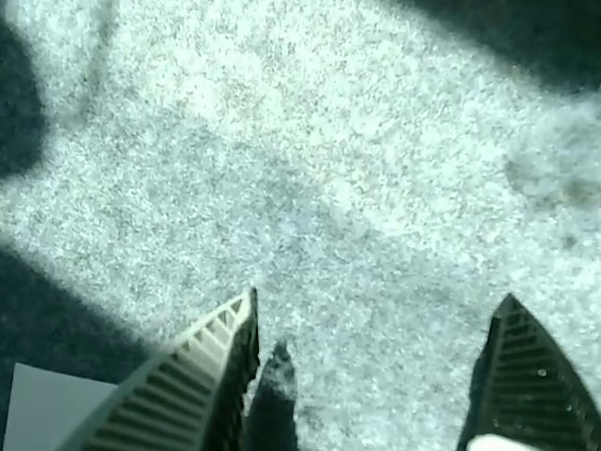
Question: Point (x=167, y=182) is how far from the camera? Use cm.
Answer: 15.5 centimeters.

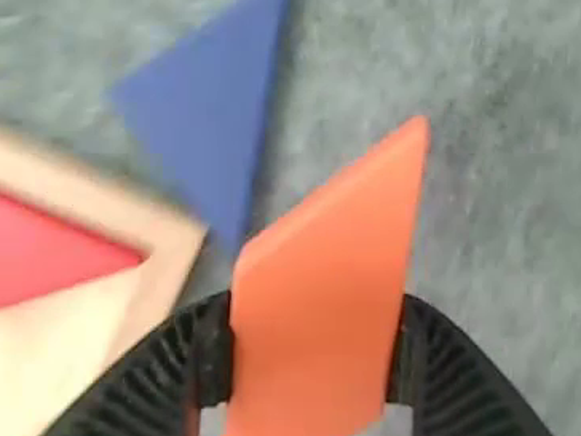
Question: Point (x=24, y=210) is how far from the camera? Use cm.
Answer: 16.7 centimeters.

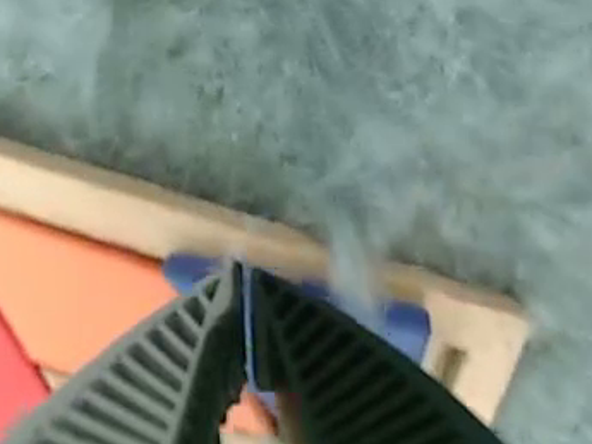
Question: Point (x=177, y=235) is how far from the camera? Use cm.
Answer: 14.1 centimeters.

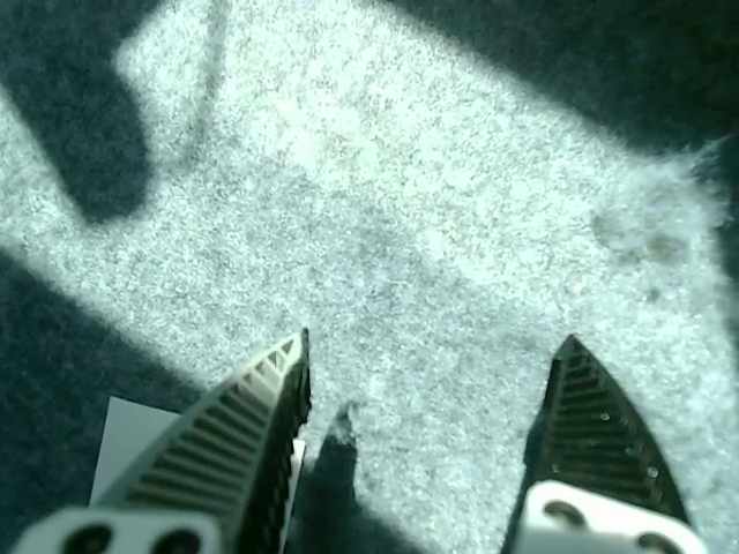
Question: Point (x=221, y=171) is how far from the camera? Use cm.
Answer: 17.0 centimeters.

